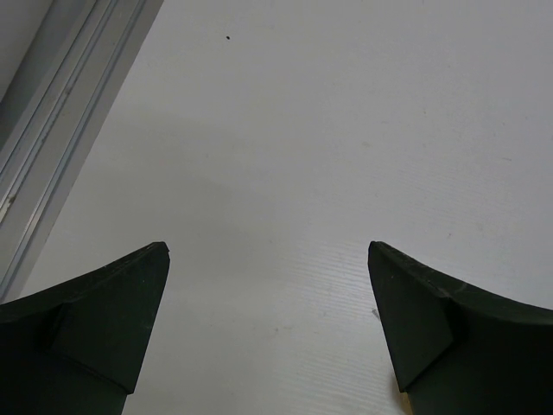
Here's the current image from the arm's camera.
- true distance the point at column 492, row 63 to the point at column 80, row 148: 457 mm
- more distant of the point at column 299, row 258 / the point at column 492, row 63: the point at column 492, row 63
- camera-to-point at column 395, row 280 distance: 116 mm
